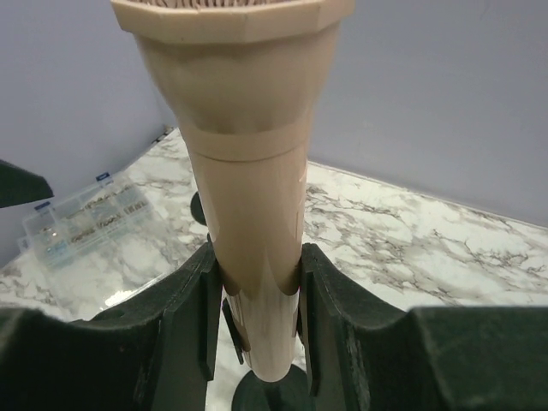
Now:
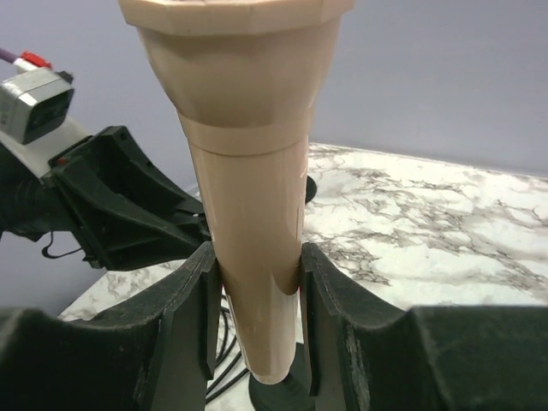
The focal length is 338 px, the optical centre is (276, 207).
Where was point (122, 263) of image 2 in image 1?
moved
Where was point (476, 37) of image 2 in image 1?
[435, 62]
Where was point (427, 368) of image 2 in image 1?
on the gripper
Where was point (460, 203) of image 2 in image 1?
[399, 231]
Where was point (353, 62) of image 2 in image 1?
hidden
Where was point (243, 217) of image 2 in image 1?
moved
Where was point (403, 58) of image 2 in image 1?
[355, 69]
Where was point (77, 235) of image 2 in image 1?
out of view
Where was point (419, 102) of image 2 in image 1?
[365, 118]
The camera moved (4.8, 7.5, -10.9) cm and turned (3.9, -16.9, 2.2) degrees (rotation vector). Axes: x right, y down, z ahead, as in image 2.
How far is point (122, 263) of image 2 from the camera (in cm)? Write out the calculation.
Match in image 1: it moved, so can't triangulate
Estimated depth ≈ 28.2 cm
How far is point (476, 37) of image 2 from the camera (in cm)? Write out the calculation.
Match in image 1: (435, 62)
Lens distortion: small
With the camera's turn undone = (435, 62) rotated by (-3.9, 16.9, -2.2) degrees = (566, 52)
Parallax in x = 566 − 476 = 90 px
Pixels from centre = 566 − 276 = 290 px
Depth = (focal length × move right − pixels from centre × move ahead) / parallax = (338 × 4.8 − 290 × (-10.9)) / 90 = (1622.4 − (-3161)) / 90 = 4783.4 / 90 = 53.1 cm
